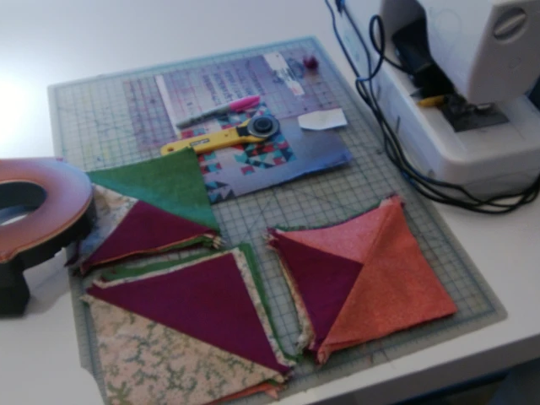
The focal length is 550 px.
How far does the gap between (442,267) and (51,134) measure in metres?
0.62

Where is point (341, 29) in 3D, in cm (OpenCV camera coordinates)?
(13, -33, 103)

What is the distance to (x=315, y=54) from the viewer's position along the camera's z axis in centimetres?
102

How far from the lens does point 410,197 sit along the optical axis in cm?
77

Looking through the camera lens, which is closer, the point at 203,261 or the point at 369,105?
the point at 203,261

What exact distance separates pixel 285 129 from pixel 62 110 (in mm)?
366

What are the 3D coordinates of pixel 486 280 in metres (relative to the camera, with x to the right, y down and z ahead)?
(0.27, 0.10, 0.67)

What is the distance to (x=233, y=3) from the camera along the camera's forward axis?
1.16 meters

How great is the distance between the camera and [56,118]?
2.94ft

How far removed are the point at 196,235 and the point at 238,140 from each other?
8.0 inches

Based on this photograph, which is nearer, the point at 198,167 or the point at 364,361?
the point at 364,361

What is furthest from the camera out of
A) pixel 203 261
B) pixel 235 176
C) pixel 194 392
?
pixel 235 176

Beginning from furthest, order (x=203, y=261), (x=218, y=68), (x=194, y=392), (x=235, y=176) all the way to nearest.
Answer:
(x=218, y=68)
(x=235, y=176)
(x=203, y=261)
(x=194, y=392)

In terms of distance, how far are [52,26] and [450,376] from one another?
3.21 ft

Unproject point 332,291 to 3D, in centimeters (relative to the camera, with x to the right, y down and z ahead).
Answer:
(7, 10, 63)

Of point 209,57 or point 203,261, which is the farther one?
point 209,57

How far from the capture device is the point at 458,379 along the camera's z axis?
0.63 metres

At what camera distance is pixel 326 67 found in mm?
998

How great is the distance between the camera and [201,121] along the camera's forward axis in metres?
0.89

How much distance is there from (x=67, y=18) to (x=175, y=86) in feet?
1.15

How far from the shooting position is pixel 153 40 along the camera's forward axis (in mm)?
1070

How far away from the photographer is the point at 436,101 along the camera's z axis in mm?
781

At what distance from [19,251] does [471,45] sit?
1.84 feet
